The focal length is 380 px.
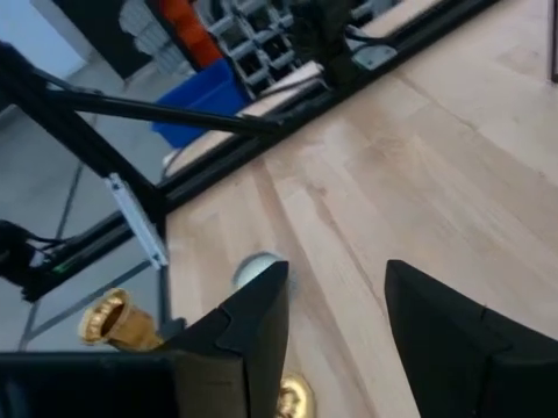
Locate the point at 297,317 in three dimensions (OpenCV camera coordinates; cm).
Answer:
(1.8, 10.8, 37.3)

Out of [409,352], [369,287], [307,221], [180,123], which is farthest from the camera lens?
[180,123]

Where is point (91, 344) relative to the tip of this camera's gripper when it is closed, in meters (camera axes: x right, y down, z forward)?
(-0.114, 0.051, 0.090)

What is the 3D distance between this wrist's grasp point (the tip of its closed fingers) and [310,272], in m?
0.296

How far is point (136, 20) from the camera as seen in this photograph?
7.563 feet

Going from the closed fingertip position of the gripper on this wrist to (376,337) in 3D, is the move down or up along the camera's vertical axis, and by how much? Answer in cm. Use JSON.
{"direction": "down", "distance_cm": 9.2}

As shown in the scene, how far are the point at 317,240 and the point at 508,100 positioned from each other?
27.1 cm

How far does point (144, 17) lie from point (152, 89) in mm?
1472

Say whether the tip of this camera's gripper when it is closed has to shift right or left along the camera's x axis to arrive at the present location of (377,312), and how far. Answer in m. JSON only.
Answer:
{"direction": "right", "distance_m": 0.072}

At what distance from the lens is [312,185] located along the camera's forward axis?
49.0 cm

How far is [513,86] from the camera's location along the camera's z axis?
0.423 metres

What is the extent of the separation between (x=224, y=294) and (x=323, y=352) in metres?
0.153

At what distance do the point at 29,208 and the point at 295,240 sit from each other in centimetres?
373.7

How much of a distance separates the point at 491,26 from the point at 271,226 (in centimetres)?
42.3

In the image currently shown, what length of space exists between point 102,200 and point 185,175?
95.35 inches

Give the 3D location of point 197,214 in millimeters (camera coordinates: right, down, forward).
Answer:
(-124, 8, 582)

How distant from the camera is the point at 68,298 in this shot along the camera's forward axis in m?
2.239

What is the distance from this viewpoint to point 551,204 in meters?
0.313

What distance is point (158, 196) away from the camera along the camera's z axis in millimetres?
608

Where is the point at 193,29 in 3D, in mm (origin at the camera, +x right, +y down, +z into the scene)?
(-525, -1109, 2351)

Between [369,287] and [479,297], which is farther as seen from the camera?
[369,287]

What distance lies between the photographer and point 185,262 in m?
0.518

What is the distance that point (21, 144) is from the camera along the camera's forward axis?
17.002 ft

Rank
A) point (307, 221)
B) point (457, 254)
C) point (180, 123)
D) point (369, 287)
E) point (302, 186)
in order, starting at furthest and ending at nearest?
point (180, 123) → point (302, 186) → point (307, 221) → point (369, 287) → point (457, 254)

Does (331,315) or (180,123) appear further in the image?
(180,123)

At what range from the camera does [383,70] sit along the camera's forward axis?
56.5cm

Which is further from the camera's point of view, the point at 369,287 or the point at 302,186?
the point at 302,186
